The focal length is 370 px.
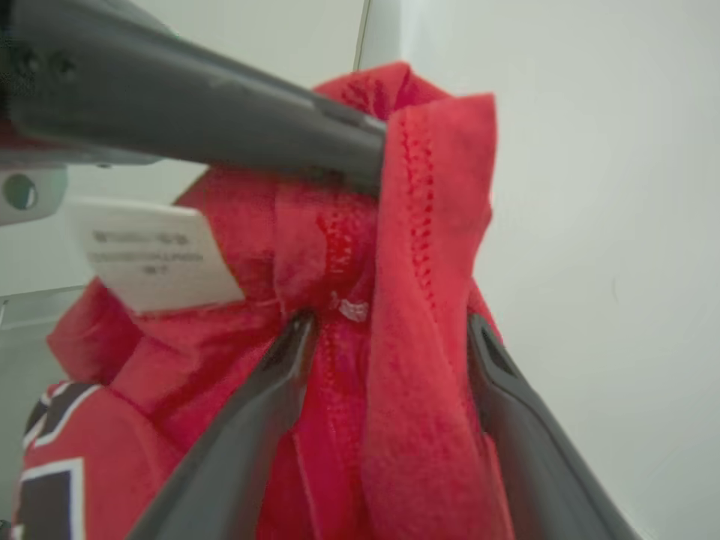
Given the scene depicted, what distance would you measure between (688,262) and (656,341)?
0.081m

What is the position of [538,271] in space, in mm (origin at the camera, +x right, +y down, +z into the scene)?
(218, 2, 431)

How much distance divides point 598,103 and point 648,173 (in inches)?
3.75

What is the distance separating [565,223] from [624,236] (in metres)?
0.065

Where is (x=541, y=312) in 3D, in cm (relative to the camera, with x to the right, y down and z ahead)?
(22.2, 5.2, 42.7)

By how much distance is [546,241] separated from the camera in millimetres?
420

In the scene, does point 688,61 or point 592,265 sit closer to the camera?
point 688,61

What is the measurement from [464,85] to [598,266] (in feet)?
1.621

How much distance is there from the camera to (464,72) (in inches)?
28.15

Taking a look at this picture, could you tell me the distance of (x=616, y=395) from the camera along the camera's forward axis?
35.3cm

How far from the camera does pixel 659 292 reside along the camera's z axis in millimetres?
322

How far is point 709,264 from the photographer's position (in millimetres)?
286

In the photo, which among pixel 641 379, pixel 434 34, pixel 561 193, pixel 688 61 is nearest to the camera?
pixel 688 61

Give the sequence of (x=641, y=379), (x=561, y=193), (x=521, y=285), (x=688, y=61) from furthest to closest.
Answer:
(x=521, y=285) → (x=561, y=193) → (x=641, y=379) → (x=688, y=61)

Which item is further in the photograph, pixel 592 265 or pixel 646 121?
pixel 592 265

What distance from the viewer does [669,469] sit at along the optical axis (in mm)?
307

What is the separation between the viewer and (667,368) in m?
0.315

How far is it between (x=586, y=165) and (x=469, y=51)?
44.7 cm

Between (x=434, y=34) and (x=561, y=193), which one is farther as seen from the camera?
(x=434, y=34)

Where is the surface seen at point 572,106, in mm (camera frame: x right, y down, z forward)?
(237, -184, 397)

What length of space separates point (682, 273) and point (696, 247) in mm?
25

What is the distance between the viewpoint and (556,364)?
0.410 metres

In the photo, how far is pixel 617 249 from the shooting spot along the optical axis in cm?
35.4
